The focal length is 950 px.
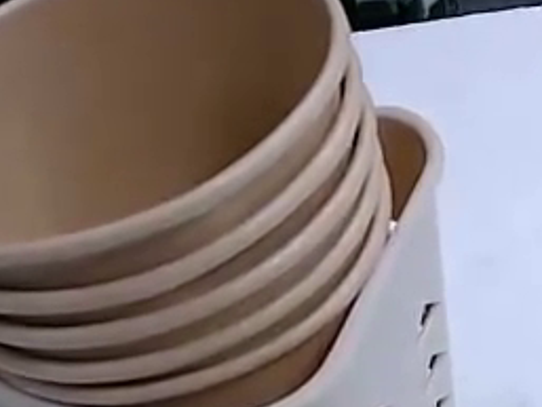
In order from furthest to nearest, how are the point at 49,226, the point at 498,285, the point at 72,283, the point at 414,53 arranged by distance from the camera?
1. the point at 414,53
2. the point at 498,285
3. the point at 49,226
4. the point at 72,283

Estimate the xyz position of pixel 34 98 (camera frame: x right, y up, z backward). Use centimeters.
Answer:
(-4.0, 1.8, -18.0)

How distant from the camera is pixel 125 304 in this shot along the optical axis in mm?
131

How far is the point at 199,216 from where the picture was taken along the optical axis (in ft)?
0.41

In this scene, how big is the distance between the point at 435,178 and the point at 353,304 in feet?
0.10

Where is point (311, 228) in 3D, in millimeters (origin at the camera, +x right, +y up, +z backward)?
(5, -3, -135)

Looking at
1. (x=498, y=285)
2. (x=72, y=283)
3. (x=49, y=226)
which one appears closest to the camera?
(x=72, y=283)

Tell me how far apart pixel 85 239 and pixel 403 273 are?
5.7 centimetres

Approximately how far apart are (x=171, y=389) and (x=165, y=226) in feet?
0.10

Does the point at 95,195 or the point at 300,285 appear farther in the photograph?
the point at 95,195

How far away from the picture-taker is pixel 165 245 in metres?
0.12

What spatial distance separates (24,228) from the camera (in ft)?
0.59

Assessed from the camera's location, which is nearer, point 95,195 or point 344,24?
point 344,24

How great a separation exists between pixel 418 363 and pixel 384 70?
0.29 meters

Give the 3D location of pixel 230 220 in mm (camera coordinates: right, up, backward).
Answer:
(-5, -2, -127)

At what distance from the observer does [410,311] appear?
6.58 inches

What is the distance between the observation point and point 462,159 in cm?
39.9

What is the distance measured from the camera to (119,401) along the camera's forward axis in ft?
0.48

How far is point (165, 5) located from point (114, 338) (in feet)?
0.22

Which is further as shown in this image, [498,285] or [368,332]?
[498,285]

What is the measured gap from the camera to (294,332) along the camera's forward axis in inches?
5.51

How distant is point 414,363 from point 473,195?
0.709ft

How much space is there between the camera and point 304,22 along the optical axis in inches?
6.24
